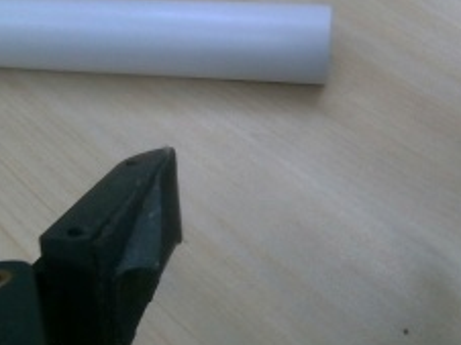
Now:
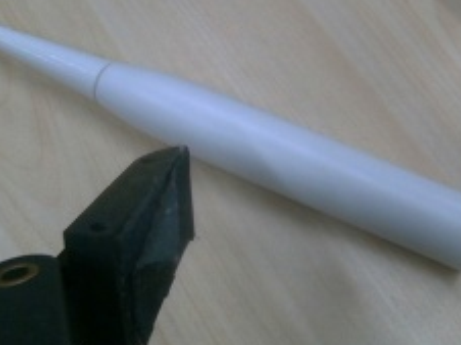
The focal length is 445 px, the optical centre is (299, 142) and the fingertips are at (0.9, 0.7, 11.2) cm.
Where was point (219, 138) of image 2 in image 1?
[27, 36]
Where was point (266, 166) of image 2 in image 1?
[84, 49]
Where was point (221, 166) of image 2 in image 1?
[47, 68]
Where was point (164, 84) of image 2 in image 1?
out of view
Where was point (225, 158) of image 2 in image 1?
[46, 57]
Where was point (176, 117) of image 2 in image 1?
out of view
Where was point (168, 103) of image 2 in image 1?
out of view
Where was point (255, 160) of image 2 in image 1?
[71, 46]
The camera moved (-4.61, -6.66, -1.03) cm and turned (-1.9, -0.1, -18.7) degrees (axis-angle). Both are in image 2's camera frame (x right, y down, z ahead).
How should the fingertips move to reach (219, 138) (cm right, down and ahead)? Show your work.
Same point in image 1: (27, 36)
Lens distortion: small
Without the rotation = (27, 36) rotated by (1.9, 0.1, 18.7) degrees = (76, -62)
Disparity in y = -62 − 138 = -200 px
Pixels from centre = -62 − 142 = -204 px
Depth = (focal length × move down − pixels from centre × move ahead) ÷ disparity = (445 × (-6.66) − (-204) × (-1.03)) ÷ (-200) = (-2963.7 − 210.12) ÷ (-200) = -3173.82 ÷ (-200) = 15.9 cm
Right of the camera = (x − centre x) × depth ÷ focal length = (219 − 299) × 15.9 ÷ 445 = -2.9 cm
Down from the camera = (y − centre y) × depth ÷ focal length = (138 − 142) × 15.9 ÷ 445 = -0.1 cm
Offset = (right, down, depth) − fingertips = (-2.9, -0.1, 15.9) − (0.9, 0.7, 11.2) = (-3.8, -0.8, 4.7) cm
Between the fingers? no
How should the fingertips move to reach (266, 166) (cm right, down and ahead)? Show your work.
Same point in image 1: (84, 49)
Lens distortion: small
Without the rotation = (84, 49) rotated by (1.9, 0.1, 18.7) degrees = (127, -31)
Disparity in y = -31 − 166 = -197 px
Pixels from centre = -31 − 142 = -173 px
Depth = (focal length × move down − pixels from centre × move ahead) ÷ disparity = (445 × (-6.66) − (-173) × (-1.03)) ÷ (-197) = (-2963.7 − 178.19) ÷ (-197) = -3141.89 ÷ (-197) = 15.9 cm
Right of the camera = (x − centre x) × depth ÷ focal length = (266 − 299) × 15.9 ÷ 445 = -1.2 cm
Down from the camera = (y − centre y) × depth ÷ focal length = (166 − 142) × 15.9 ÷ 445 = 0.9 cm
Offset = (right, down, depth) − fingertips = (-1.2, 0.9, 15.9) − (0.9, 0.7, 11.2) = (-2.1, 0.2, 4.7) cm
Between the fingers? no
